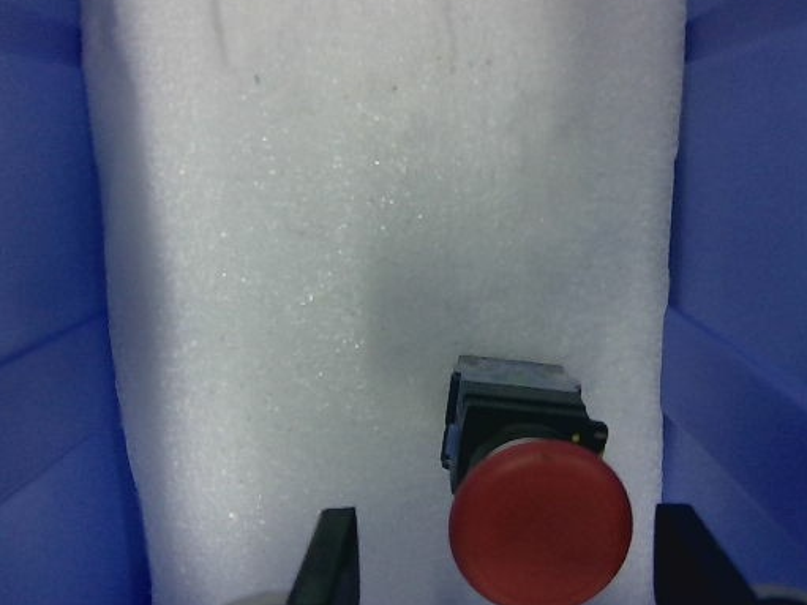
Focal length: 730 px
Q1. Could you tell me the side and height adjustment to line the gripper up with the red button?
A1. Right by 0.7 centimeters, then up by 1.3 centimeters

